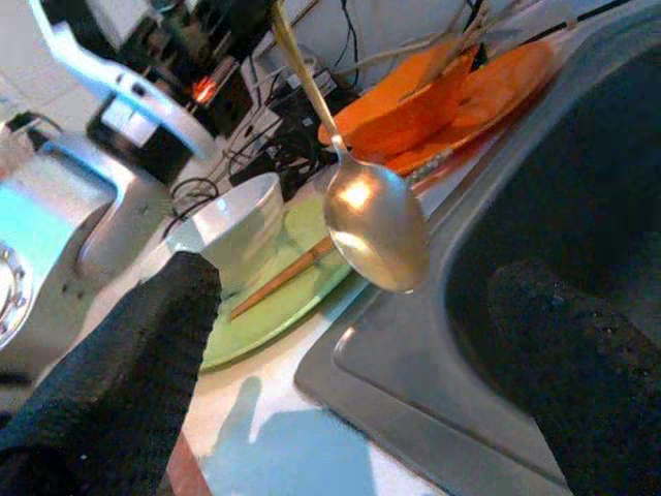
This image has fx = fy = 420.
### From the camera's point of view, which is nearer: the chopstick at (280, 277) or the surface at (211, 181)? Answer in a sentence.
Of the chopstick at (280, 277) and the surface at (211, 181), nearest the camera position is the chopstick at (280, 277).

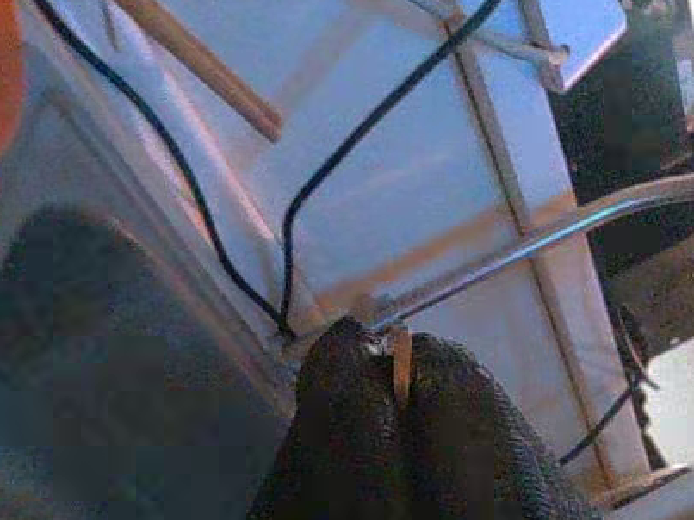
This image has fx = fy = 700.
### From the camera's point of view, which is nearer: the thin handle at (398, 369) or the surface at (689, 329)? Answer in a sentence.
Of the thin handle at (398, 369) and the surface at (689, 329), nearest the camera position is the thin handle at (398, 369).

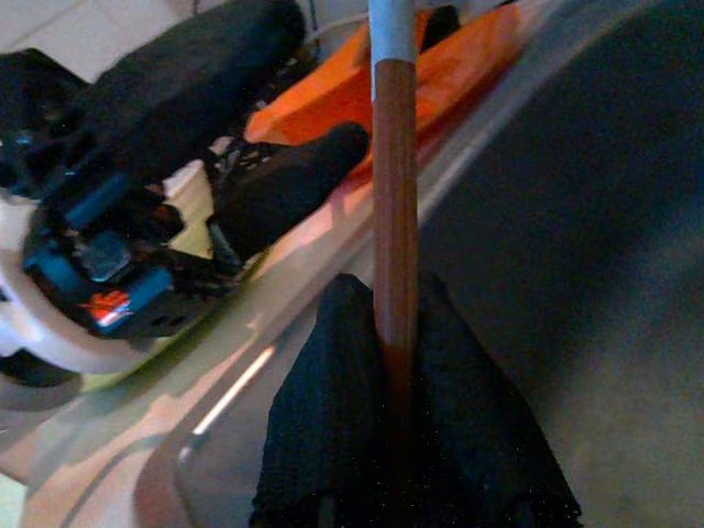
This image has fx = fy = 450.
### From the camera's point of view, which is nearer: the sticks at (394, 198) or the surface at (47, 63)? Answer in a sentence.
Of the sticks at (394, 198) and the surface at (47, 63), nearest the camera position is the sticks at (394, 198).

